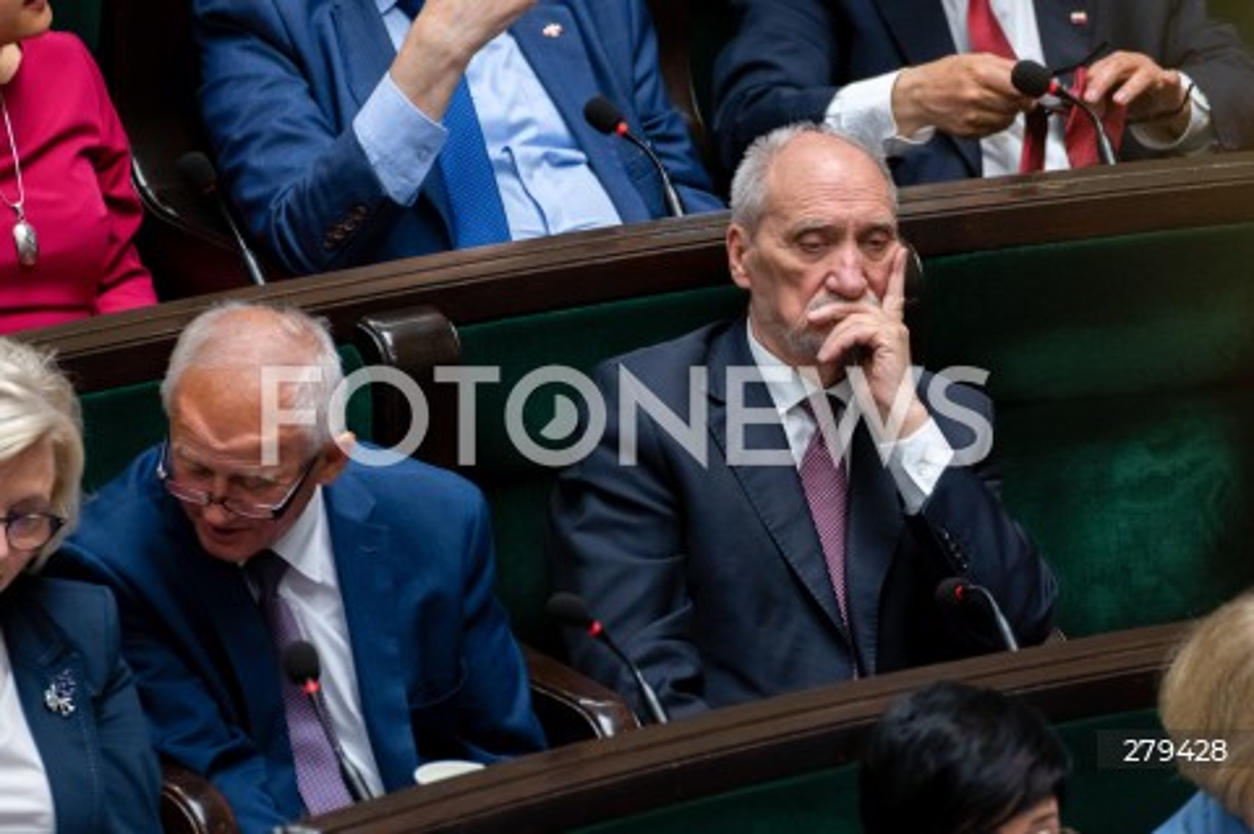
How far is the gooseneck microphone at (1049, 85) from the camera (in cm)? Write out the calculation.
Edges: (1012, 69), (1115, 154)
True size across the line of sight ~ 12.9 cm
Size in the image = sqrt((1115 - 1012)**2 + (154 - 69)**2) = 134 px
Focal length ~ 13780 px
Depth = focal length * true size / size in the image = 13780 * 12.9 / 134 = 1326.6 cm
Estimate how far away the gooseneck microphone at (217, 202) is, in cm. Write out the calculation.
Edges: (186, 153), (268, 280)
True size across the line of sight ~ 14.5 cm
Size in the image = sqrt((268 - 186)**2 + (280 - 153)**2) = 151 px
Depth = focal length * true size / size in the image = 13780 * 14.5 / 151 = 1323.2 cm
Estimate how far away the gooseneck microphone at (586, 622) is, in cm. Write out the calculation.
Edges: (549, 596), (668, 717)
True size across the line of sight ~ 15.6 cm
Size in the image = sqrt((668 - 549)**2 + (717 - 596)**2) = 170 px
Depth = focal length * true size / size in the image = 13780 * 15.6 / 170 = 1264.5 cm
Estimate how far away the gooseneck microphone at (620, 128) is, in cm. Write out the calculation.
Edges: (587, 101), (685, 212)
True size across the line of sight ~ 14.3 cm
Size in the image = sqrt((685 - 587)**2 + (212 - 101)**2) = 148 px
Depth = focal length * true size / size in the image = 13780 * 14.3 / 148 = 1331.4 cm
